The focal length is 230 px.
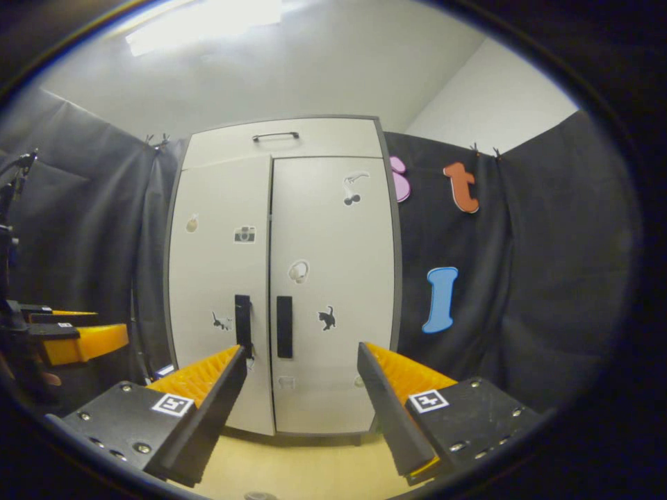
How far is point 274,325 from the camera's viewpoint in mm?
398

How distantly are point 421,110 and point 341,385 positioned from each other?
2634 millimetres

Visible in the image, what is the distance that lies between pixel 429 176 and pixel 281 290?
0.808 meters

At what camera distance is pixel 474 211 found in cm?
84.7

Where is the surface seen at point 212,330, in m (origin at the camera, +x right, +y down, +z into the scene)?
(-0.253, 0.196, 0.394)

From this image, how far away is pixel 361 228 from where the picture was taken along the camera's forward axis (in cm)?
43.9

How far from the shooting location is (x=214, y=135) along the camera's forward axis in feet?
1.576

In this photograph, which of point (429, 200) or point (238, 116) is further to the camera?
point (238, 116)

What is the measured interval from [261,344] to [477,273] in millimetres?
893

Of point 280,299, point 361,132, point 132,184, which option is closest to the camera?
point 280,299

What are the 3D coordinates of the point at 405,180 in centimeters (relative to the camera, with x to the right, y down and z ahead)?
(29.9, -31.7, 83.0)

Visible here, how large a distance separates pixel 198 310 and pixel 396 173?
2.825 feet

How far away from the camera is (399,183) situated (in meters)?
0.826

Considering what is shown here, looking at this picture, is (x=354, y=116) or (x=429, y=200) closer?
(x=354, y=116)

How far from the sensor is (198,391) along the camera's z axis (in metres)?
0.071

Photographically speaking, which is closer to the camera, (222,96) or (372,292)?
(372,292)

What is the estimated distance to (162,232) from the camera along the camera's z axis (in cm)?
79.4

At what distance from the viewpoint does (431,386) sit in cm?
8.3

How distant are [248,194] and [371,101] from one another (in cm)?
211.1

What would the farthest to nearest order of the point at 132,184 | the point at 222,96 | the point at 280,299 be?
the point at 222,96
the point at 132,184
the point at 280,299

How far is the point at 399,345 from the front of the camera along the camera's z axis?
30.73 inches

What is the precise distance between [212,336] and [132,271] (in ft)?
2.427

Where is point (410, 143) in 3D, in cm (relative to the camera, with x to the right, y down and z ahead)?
(37.5, -54.9, 87.2)
